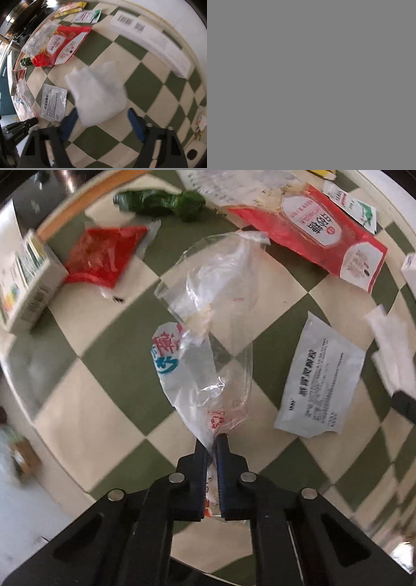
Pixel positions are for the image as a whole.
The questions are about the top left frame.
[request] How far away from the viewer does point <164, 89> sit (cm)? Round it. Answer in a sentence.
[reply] From the viewpoint of this photo, point <164, 89> is 13 cm away.
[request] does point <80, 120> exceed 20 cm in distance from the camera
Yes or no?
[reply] no
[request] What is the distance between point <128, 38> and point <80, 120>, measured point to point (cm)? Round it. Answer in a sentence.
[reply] The segment joining point <128, 38> and point <80, 120> has a length of 19 cm.
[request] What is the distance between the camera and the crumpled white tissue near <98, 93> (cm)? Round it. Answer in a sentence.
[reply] The crumpled white tissue near <98, 93> appears at a camera distance of 13 cm.
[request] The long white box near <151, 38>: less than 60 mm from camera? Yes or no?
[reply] no
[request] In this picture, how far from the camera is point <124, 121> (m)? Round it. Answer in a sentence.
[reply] From the lens, point <124, 121> is about 0.13 m away.
